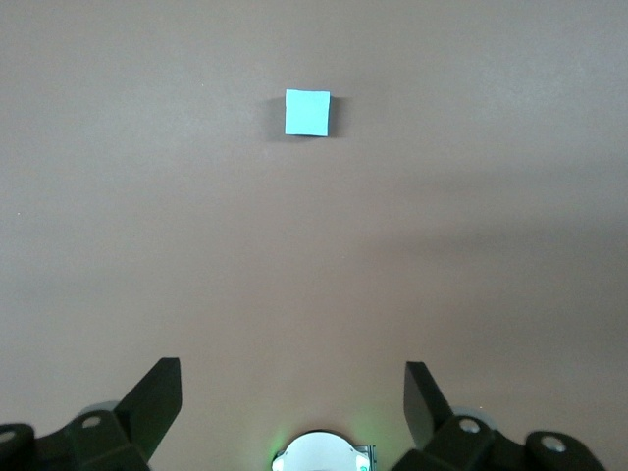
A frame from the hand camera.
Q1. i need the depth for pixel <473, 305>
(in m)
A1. Around 0.649 meters.

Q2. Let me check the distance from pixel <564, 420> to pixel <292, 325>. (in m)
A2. Roughly 0.534 meters in a straight line.

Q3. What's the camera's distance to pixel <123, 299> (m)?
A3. 0.667 meters from the camera.

